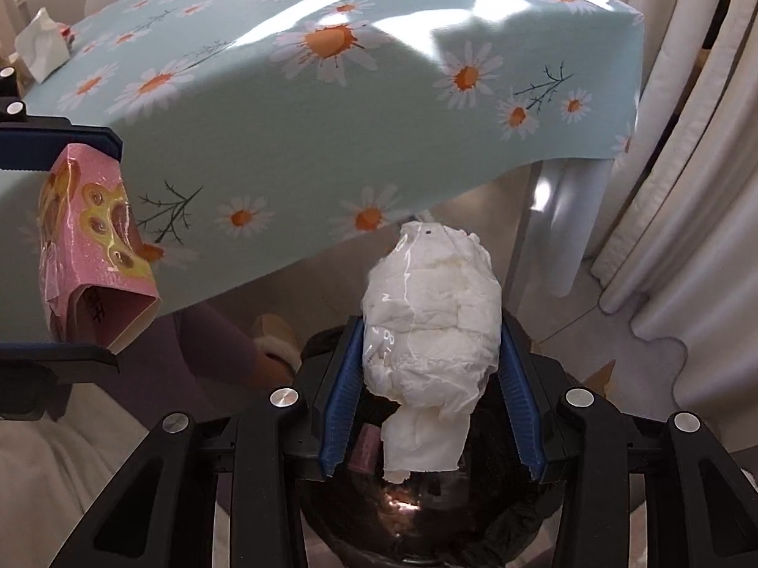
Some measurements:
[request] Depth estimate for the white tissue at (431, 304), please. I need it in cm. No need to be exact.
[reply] 11 cm.
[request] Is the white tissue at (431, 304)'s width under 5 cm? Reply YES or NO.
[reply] YES.
